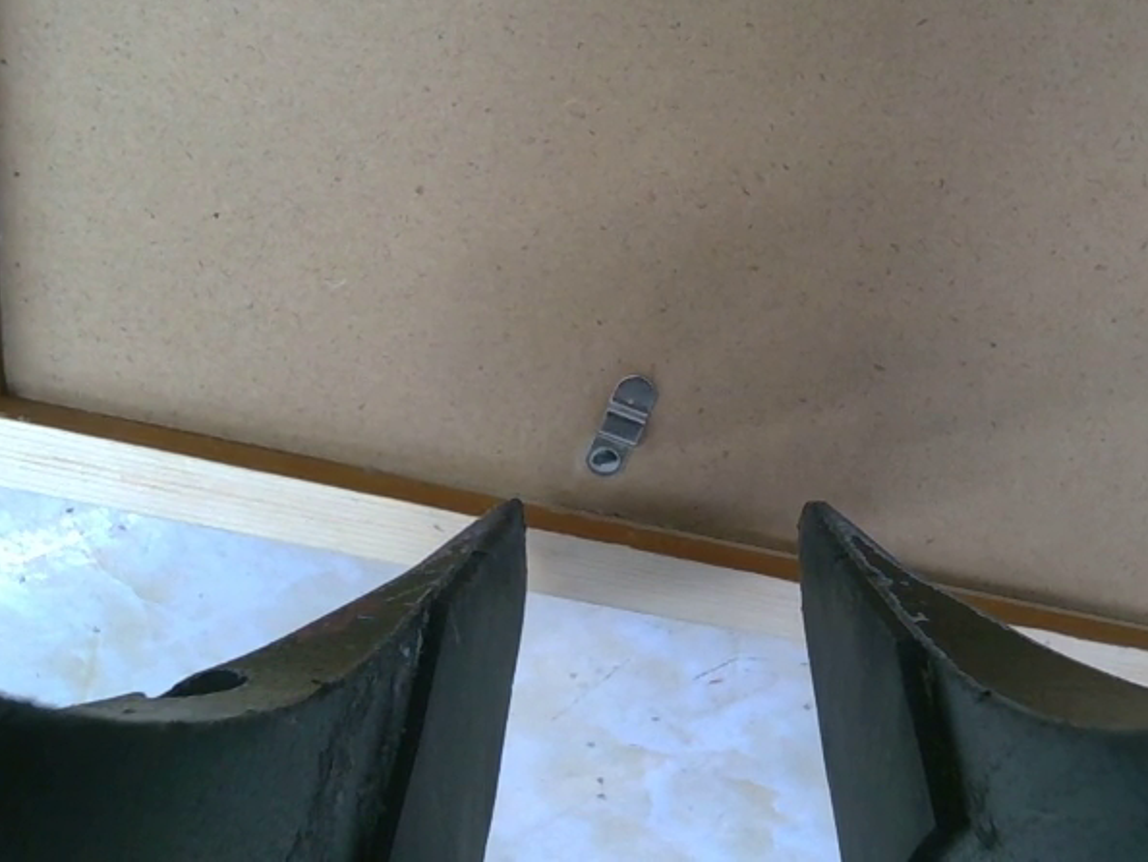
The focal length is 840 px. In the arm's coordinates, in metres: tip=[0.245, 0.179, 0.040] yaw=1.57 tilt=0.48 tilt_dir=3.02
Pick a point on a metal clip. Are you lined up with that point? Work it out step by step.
Metal clip: at (631, 406)
Where the gripper would land: (658, 468)
Error right in the picture ≈ -0.005 m
Error up in the picture ≈ 0.014 m
Picture right, in the arm's axes = (cos(yaw), sin(yaw)) = (cos(1.57), sin(1.57)) = (0.001, 1.000)
Picture up, in the arm's axes = (-sin(yaw), cos(yaw)) = (-1.000, 0.001)
Move = error right · picture right + error up · picture up = -0.005 · (0.001, 1.000) + 0.014 · (-1.000, 0.001) = (-0.014, -0.005) m
Target = tip + move = (0.245, 0.179) + (-0.014, -0.005) = (0.231, 0.174) m
Distance to move = √((-0.014)² + (-0.005)²) = 0.015 m
Lined up (within 0.02 m)? 0.015 < 0.02, so yes
